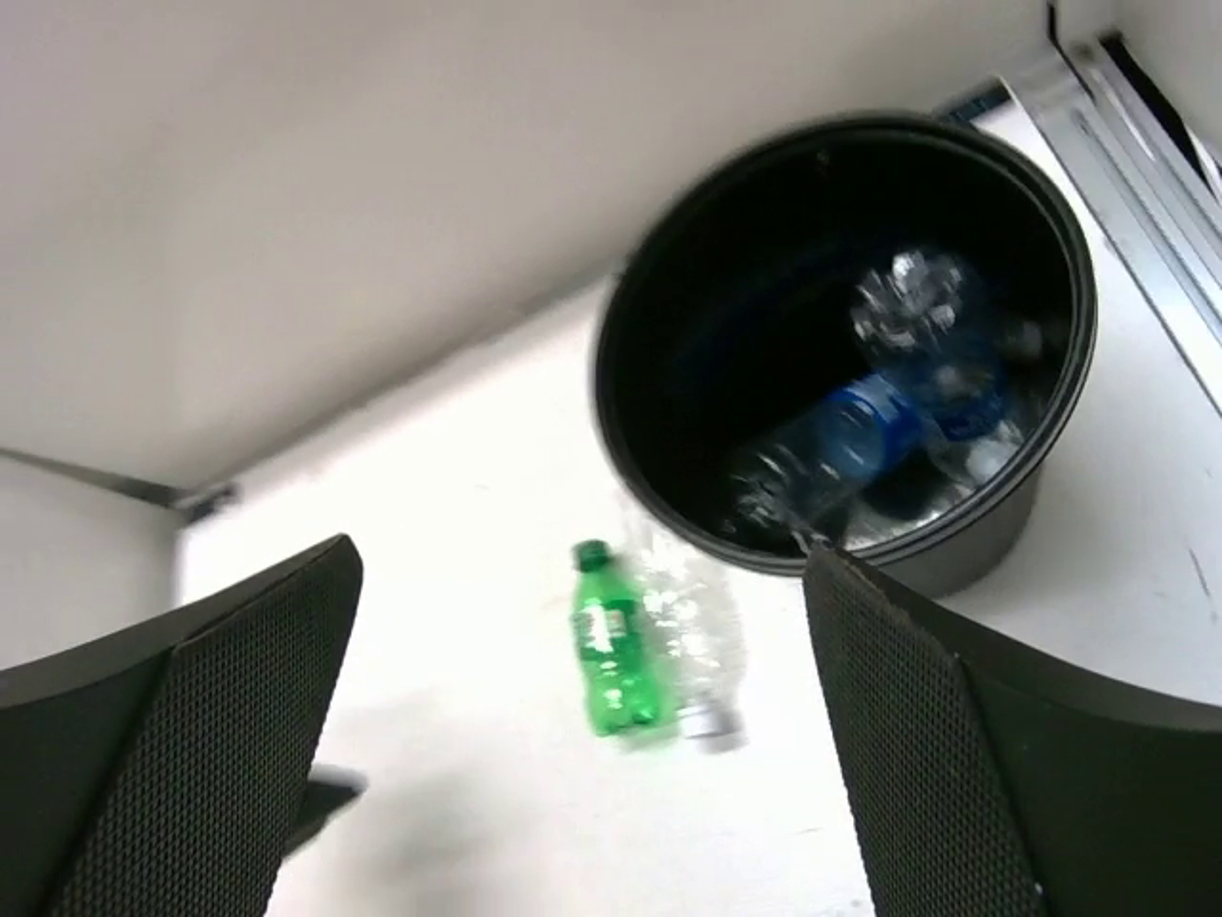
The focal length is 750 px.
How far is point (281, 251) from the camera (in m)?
0.693
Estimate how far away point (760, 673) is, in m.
0.585
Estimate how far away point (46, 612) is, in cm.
87.1
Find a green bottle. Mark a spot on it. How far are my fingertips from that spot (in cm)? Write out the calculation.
Where the fingertips would meet: at (579, 553), depth ≈ 14.9 cm
Green bottle: at (621, 686), depth ≈ 58.7 cm
Forward = object depth − fingertip depth = 58.7 − 14.9 = 43.8 cm
Right of the fingertips ≈ 1.4 cm
Down from the fingertips ≈ 15.3 cm
Distance = √(forward² + right² + down²) = √(43.8² + 1.4² + 15.3²) = 46.4 cm
